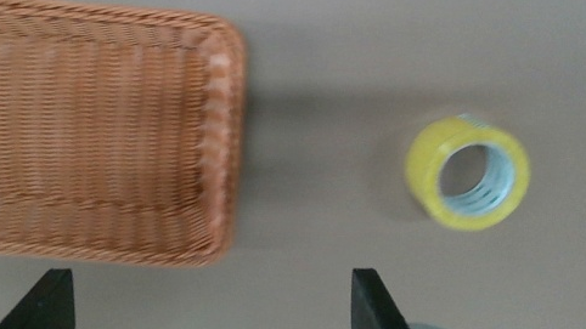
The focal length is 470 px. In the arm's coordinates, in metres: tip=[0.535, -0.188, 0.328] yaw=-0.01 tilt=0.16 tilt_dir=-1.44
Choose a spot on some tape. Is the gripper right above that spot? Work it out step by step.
Tape: at (473, 210)
Going straight down, the gripper lands at: (224, 98)
Error right in the image ≈ 0.252 m
Error up in the image ≈ -0.131 m
Image right, in the arm's axes = (cos(yaw), sin(yaw)) = (cos(-0.01), sin(-0.01)) = (1.000, -0.010)
Image up, in the arm's axes = (-sin(yaw), cos(yaw)) = (0.010, 1.000)
Move = error right × image right + error up × image up = 0.252 × (1.000, -0.010) + (-0.131) × (0.010, 1.000) = (0.251, -0.134) m
New position = tip + move = (0.535, -0.188) + (0.251, -0.134) = (0.786, -0.322) m
Length of the move = √(0.251² + (-0.134)²) = 0.285 m
Lined up (within 0.02 m)? 0.285 ≥ 0.02, so no
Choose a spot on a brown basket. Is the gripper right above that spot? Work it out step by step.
Brown basket: at (35, 126)
Going straight down, the gripper lands at: (224, 98)
Error right in the image ≈ -0.196 m
Error up in the image ≈ -0.038 m
Image right, in the arm's axes = (cos(yaw), sin(yaw)) = (cos(-0.01), sin(-0.01)) = (1.000, -0.010)
Image up, in the arm's axes = (-sin(yaw), cos(yaw)) = (0.010, 1.000)
Move = error right × image right + error up × image up = -0.196 × (1.000, -0.010) + (-0.038) × (0.010, 1.000) = (-0.196, -0.036) m
New position = tip + move = (0.535, -0.188) + (-0.196, -0.036) = (0.339, -0.224) m
Length of the move = √((-0.196)² + (-0.036)²) = 0.199 m
Lined up (within 0.02 m)? 0.199 ≥ 0.02, so no
